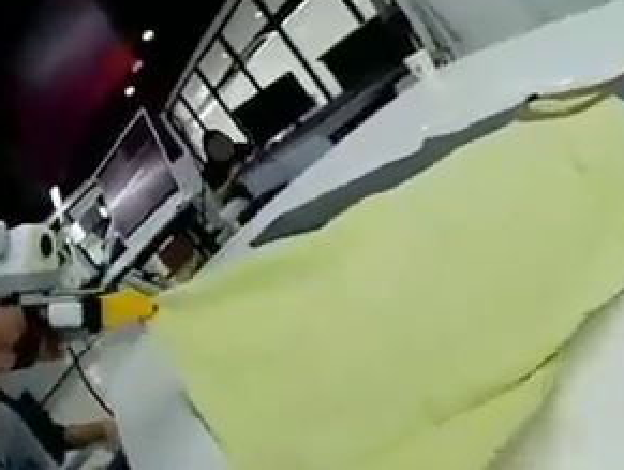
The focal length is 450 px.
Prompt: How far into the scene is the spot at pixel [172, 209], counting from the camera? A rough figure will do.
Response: Roughly 1000mm

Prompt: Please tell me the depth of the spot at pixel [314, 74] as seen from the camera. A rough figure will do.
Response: Roughly 4581mm

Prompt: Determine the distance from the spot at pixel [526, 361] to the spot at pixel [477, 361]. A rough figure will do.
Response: Roughly 23mm

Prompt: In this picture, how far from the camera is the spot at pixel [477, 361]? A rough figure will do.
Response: Roughly 174mm

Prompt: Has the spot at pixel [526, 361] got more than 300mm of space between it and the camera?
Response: No

